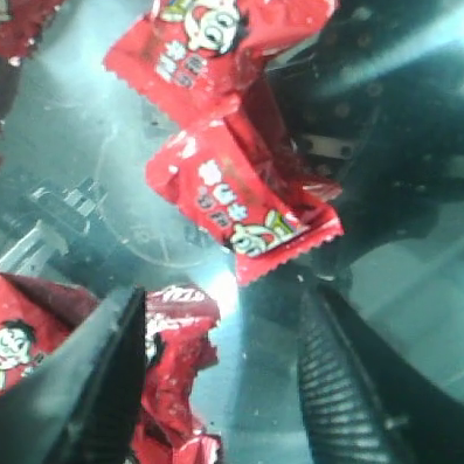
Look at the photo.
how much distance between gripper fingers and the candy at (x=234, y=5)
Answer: 6.4 cm.
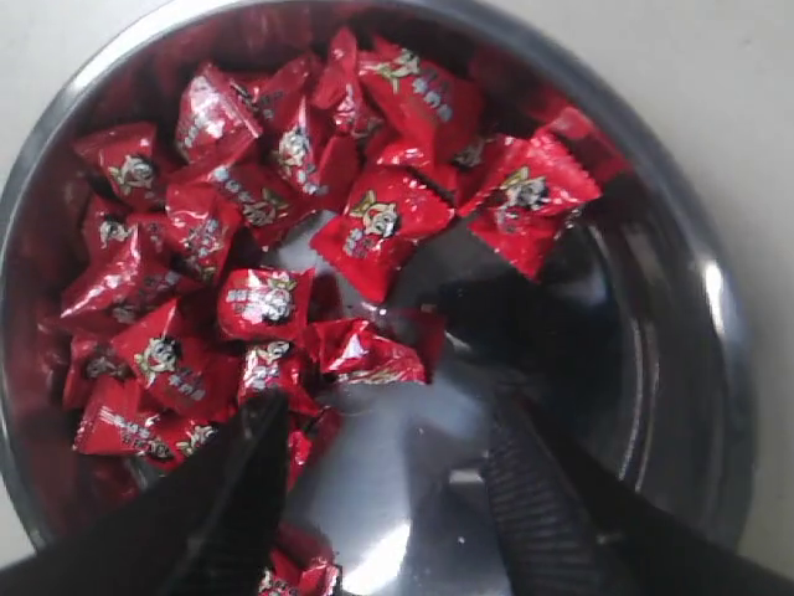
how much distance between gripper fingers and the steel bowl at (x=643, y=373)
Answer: 9.6 cm.
